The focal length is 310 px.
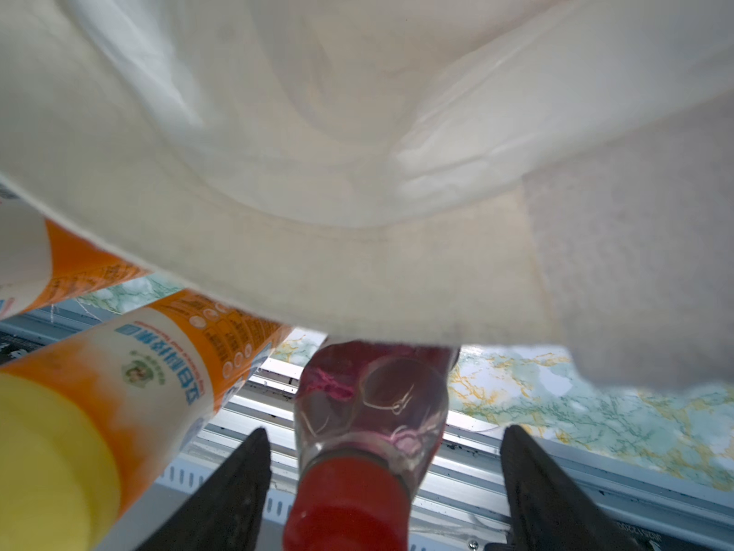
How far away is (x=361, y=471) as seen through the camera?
7.8cm

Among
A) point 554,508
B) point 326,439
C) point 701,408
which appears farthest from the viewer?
point 701,408

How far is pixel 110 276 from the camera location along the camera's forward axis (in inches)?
6.13

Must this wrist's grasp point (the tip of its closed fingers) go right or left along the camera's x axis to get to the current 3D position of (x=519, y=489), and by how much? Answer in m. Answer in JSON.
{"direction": "right", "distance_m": 0.036}

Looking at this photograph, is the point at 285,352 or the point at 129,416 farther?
the point at 285,352

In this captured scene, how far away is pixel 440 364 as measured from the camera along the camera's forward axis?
11.0cm

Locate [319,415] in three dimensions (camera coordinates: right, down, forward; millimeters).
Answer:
(-14, 40, 96)

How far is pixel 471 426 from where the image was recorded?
0.277 m

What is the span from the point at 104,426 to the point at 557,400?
0.299 m

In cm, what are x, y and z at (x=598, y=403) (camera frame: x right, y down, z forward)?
(19.8, 10.2, 25.7)

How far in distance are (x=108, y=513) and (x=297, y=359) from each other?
19.2 cm

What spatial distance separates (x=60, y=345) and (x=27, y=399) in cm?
2.3

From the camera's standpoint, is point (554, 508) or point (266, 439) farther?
point (266, 439)

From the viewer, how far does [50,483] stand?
7.6 centimetres

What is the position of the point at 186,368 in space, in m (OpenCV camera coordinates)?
(-0.065, 0.031, 0.114)

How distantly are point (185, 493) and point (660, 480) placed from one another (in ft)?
1.495

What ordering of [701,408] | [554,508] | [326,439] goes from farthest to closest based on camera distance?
[701,408], [326,439], [554,508]

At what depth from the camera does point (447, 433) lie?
28.2cm

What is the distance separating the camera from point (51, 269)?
0.130 m

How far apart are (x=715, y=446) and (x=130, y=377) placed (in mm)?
414

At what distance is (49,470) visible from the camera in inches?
2.99

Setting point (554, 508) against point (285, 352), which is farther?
point (285, 352)

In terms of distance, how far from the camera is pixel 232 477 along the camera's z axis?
0.238 ft

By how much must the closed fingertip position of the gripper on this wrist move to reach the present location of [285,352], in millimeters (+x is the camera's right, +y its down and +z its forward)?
(-77, 16, 186)

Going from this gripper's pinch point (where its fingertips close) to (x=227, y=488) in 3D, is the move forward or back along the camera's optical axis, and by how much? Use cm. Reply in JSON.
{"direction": "back", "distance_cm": 2.6}

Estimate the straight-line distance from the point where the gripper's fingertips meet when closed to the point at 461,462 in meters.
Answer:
0.238
